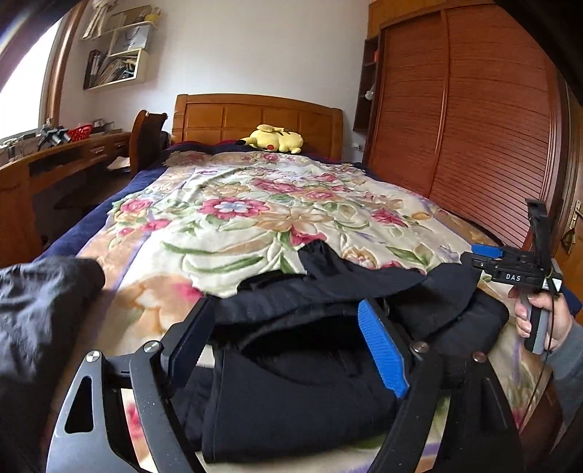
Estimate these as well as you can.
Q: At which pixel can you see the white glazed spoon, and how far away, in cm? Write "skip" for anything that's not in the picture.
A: skip
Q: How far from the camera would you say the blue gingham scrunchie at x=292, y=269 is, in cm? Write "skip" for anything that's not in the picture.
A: skip
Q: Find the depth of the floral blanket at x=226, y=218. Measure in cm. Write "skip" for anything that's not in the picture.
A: 54.6 cm.
